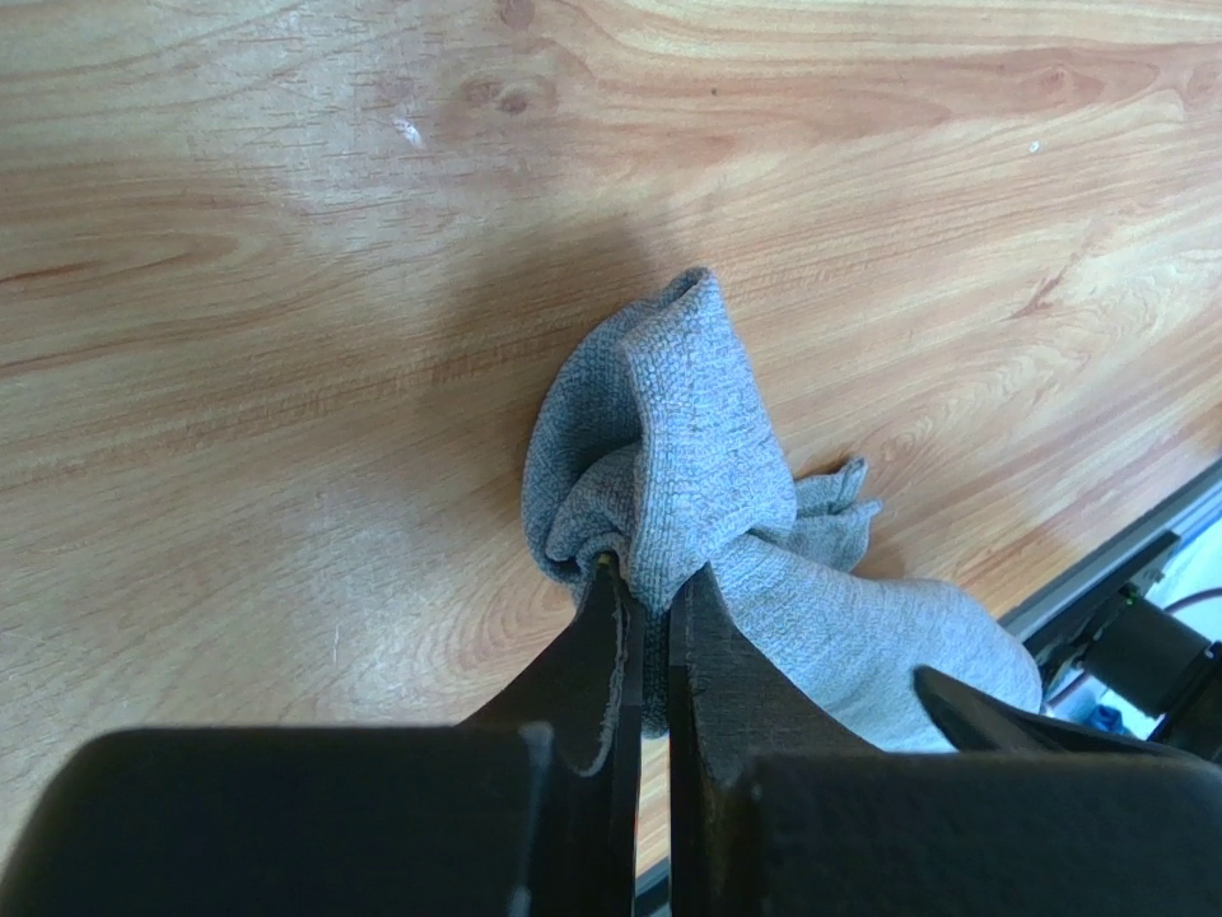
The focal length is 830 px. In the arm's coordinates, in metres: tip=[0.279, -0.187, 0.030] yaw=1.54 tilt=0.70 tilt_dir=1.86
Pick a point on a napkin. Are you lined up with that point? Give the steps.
Napkin: at (661, 412)
Going straight down, the gripper lands at: (583, 501)
Error right in the picture: about -0.001 m
Error up in the picture: about 0.037 m
Picture right, in the arm's axes = (cos(yaw), sin(yaw)) = (cos(1.54), sin(1.54)) = (0.031, 1.000)
Picture up, in the arm's axes = (-sin(yaw), cos(yaw)) = (-1.000, 0.031)
Move = error right * picture right + error up * picture up = -0.001 * (0.031, 1.000) + 0.037 * (-1.000, 0.031) = (-0.037, 0.000) m
Goal = tip + move = (0.279, -0.187) + (-0.037, 0.000) = (0.242, -0.187) m
Length of the move = sqrt((-0.037)^2 + 0.000^2) = 0.037 m
Lined up (within 0.02 m)? 0.037 >= 0.02, so no
